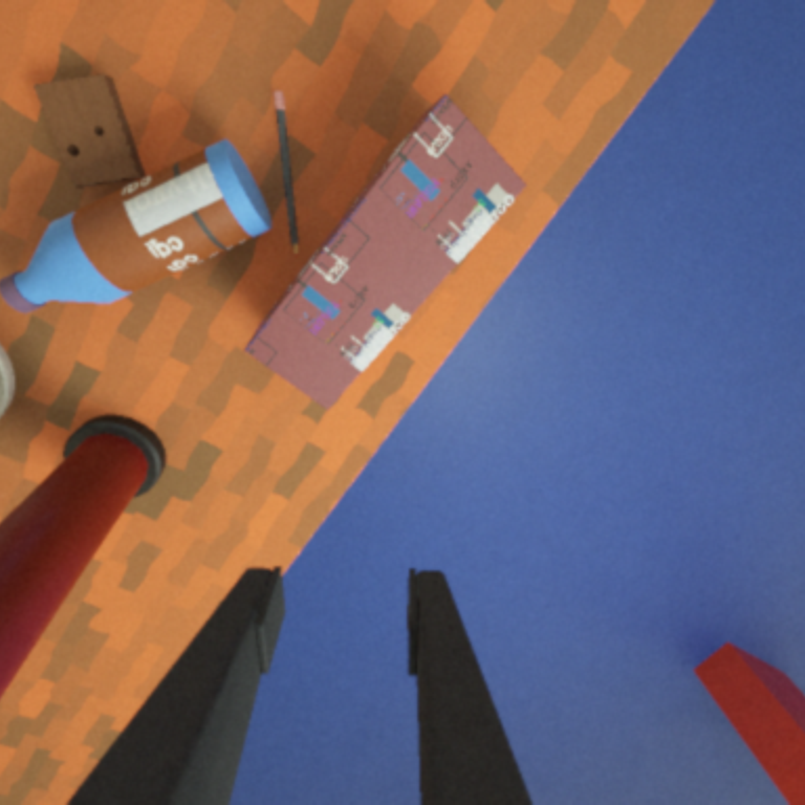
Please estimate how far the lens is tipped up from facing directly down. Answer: 25°.
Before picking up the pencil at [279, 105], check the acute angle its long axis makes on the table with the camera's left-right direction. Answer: 89°.
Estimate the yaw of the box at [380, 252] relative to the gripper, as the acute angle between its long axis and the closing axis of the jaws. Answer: 50°.
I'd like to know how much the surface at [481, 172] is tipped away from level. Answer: 0°.
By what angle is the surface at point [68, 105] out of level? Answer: 0°.
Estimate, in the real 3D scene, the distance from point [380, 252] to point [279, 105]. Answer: 14.7 centimeters.
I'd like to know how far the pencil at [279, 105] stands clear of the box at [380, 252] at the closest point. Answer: 1.0 centimeters.
